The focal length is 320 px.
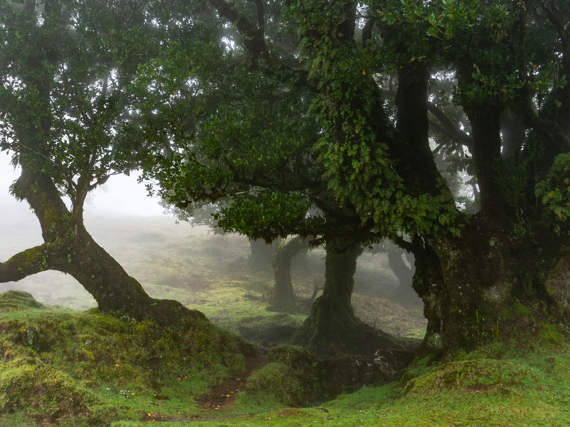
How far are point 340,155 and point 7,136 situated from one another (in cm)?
1027

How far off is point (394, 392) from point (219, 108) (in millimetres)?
9422

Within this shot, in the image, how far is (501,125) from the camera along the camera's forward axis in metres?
14.0

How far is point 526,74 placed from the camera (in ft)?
26.8

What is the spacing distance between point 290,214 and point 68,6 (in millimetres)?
11637

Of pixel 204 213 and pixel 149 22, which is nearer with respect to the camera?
pixel 149 22

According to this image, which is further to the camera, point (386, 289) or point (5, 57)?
point (386, 289)

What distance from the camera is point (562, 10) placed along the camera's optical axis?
354 inches

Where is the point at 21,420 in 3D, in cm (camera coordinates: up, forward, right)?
(-378, 600, -479)

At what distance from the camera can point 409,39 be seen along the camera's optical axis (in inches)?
369

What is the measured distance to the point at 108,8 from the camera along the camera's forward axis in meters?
12.6

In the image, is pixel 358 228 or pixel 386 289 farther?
pixel 386 289

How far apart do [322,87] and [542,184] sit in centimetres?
634

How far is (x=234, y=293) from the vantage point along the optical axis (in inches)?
1093

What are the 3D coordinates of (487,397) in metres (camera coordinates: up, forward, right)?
(-3.10, 5.27, 3.41)

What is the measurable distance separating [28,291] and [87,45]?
83.7 ft

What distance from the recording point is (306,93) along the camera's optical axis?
13.3 metres

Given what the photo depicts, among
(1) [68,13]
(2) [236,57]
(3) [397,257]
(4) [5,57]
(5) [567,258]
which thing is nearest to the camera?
(5) [567,258]

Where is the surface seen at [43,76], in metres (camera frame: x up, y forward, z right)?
(4.39, 10.51, -7.68)

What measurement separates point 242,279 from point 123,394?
81.8ft

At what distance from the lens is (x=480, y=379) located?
5930 mm

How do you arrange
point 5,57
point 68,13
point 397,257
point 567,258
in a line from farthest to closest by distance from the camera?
point 397,257, point 68,13, point 5,57, point 567,258

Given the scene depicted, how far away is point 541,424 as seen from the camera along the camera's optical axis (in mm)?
4070
